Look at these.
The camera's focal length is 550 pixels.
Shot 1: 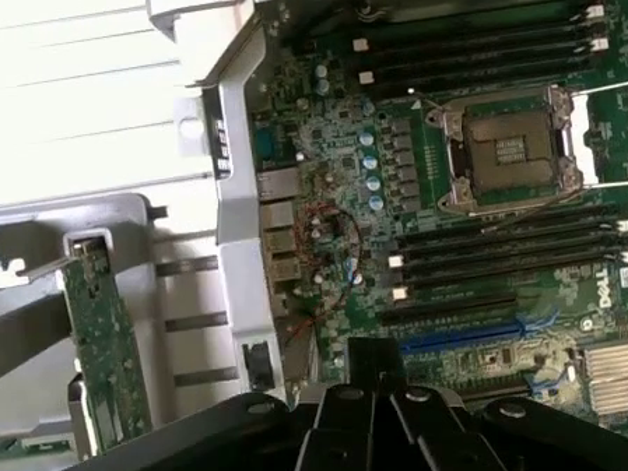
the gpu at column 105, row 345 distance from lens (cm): 33.0
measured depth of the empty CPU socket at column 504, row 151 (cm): 34.8
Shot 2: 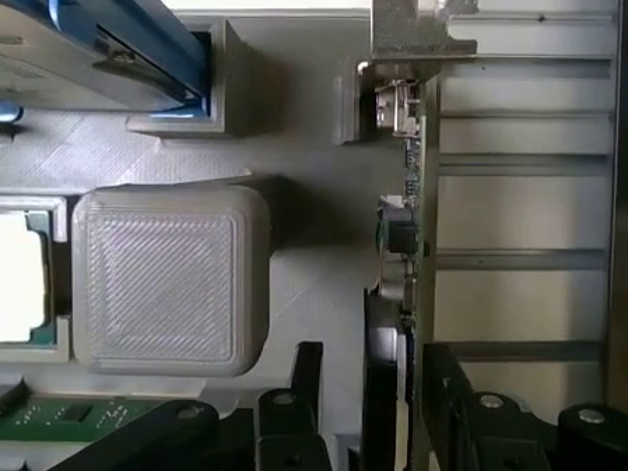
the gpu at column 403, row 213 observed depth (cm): 15.5
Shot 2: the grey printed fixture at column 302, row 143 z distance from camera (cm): 21.9
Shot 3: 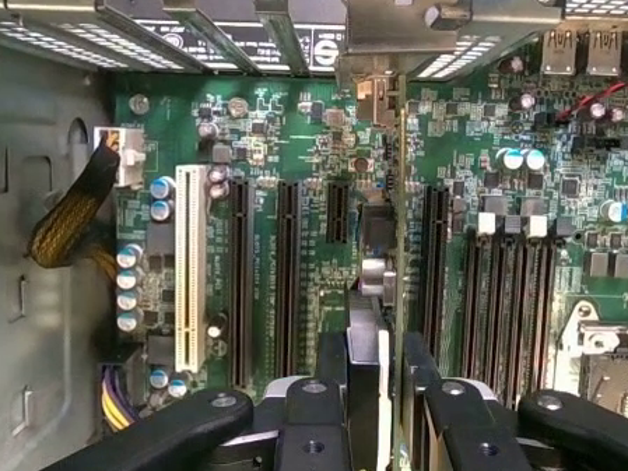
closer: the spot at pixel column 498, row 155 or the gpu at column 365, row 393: gpu at column 365, row 393
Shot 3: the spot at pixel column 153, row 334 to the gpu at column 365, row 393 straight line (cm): 13.8
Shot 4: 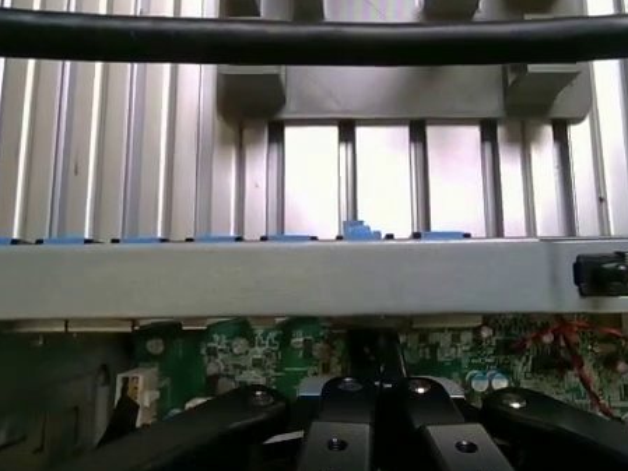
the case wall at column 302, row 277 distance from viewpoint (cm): 12.1
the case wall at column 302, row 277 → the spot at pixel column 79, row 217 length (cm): 21.5
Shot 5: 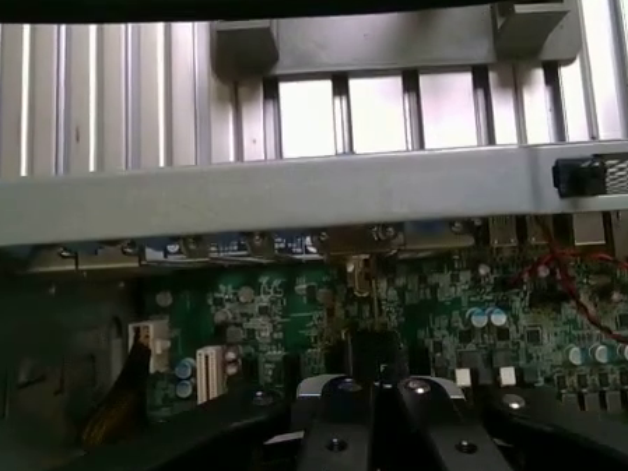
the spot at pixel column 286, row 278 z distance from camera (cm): 28.0
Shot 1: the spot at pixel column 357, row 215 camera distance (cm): 35.7
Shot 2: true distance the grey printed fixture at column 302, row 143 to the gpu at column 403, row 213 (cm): 7.7
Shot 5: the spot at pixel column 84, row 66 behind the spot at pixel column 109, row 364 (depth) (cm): 4.8
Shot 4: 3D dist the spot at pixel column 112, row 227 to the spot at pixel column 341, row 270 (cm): 20.8
